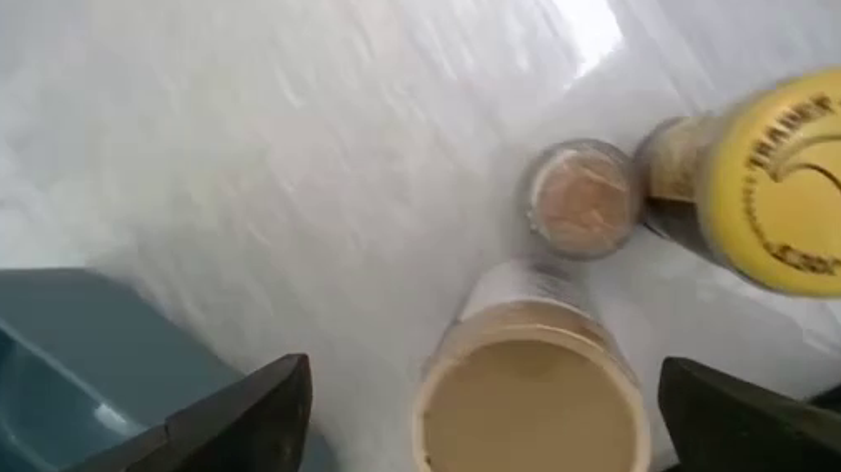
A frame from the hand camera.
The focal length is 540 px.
For the fingertips to meet the little grey-topped jar seen at [580, 200], what sideways, vertical and forward/back shift is required (millimetres)? Reply in plain English.
It's 34 mm to the right, 21 mm up and 73 mm forward.
How much up-down offset separates the tan-lidded jar seen at [531, 429] from the TCP's approach line in the tool frame (millimetres)? Reply in plain English.
Nudge it 28 mm down.
How far must the end effector move forward until its tips are level with the tan-lidded jar seen at [531, 429] (millimetres)? Reply in plain English.
About 21 mm.
Say how the jaws should travel, in their own frame, to arrive at the yellow-lidded jar seen at [821, 173]. Measure in millimetres. Reply in plain English.
69 mm to the right, 38 mm up and 16 mm forward.
